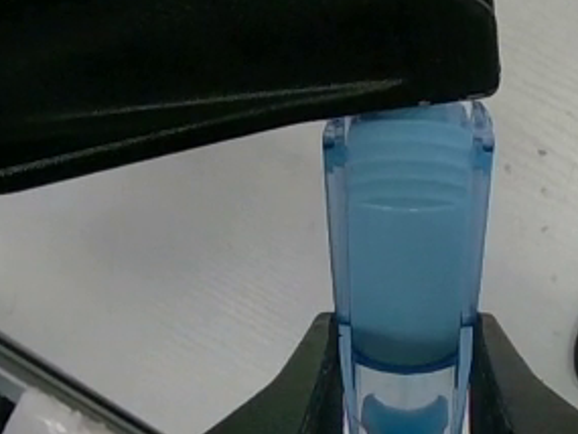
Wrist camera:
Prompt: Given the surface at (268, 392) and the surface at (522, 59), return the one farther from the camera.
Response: Farther: the surface at (522, 59)

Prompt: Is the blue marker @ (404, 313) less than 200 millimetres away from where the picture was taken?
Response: Yes

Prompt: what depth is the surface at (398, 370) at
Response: Somewhere near 135 millimetres.

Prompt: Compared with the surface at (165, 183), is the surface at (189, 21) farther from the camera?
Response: No

